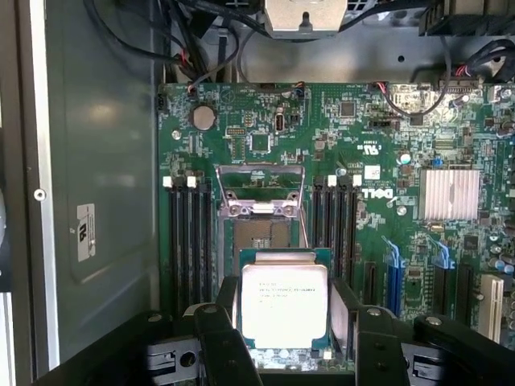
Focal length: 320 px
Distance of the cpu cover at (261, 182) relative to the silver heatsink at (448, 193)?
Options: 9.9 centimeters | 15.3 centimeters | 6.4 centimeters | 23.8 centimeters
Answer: 15.3 centimeters
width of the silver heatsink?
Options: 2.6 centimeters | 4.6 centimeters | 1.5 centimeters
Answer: 4.6 centimeters
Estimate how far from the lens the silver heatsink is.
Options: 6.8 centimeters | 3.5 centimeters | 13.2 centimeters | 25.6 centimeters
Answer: 25.6 centimeters
